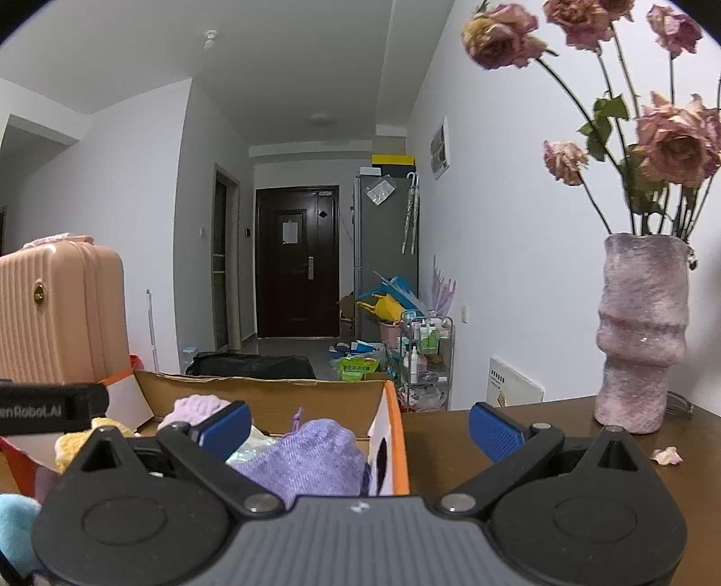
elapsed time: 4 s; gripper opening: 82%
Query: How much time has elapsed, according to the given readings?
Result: The elapsed time is 4 s.
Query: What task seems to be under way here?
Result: The gripper seems to be picking up or sorting soft items in and around the open box.
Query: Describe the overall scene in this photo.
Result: A gripper with dark jaws and blue pads is held over a brown table in a white-walled home, with an open box of soft, fuzzy items in front of it. A textured vase of dried pink roses stands on the right, and a peach-coloured suitcase is on the left. In the background there is a dark front door, a tall grey cabinet or fridge and a cluttered rack.
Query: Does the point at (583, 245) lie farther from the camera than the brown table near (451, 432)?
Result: yep
